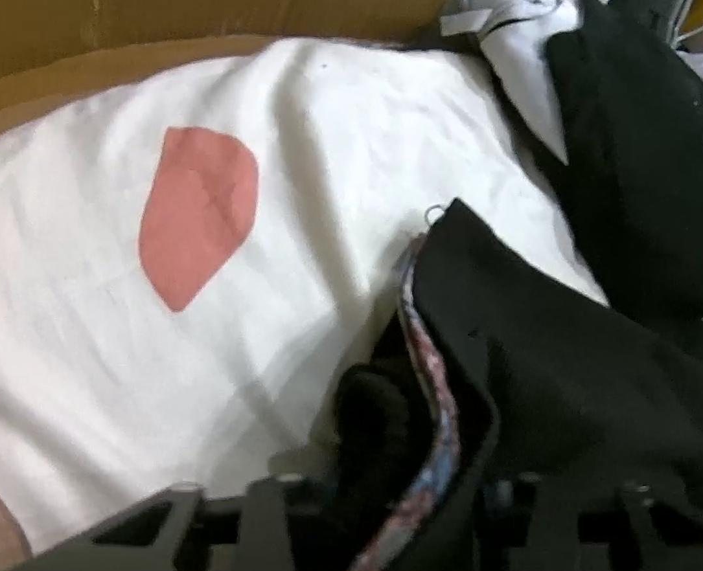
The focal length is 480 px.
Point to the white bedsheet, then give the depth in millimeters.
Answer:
[55, 275], 153 millimeters

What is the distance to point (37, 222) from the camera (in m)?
0.158

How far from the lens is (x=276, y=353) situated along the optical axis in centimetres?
17.0

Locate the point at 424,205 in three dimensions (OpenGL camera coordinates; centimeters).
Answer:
(3.4, 3.9, -22.8)

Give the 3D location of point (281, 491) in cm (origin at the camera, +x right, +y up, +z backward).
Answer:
(-1.5, -4.1, -9.0)

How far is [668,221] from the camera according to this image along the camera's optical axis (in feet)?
0.813

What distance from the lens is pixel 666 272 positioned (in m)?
0.243

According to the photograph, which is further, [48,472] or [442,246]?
[442,246]

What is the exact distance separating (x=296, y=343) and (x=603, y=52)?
0.948 feet

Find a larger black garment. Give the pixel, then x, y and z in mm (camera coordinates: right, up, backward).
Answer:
(657, 178), at (189, 74, -254)

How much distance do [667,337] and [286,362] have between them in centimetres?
22.3

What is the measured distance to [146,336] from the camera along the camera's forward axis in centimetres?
15.7

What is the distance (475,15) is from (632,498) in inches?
12.52

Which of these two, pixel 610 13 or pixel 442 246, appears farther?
pixel 610 13

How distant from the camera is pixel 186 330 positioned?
163mm

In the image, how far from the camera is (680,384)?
0.196 m

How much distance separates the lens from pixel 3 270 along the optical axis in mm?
145

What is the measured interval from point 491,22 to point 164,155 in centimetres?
23.5

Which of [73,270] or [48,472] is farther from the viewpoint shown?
[73,270]

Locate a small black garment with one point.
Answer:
(573,379)
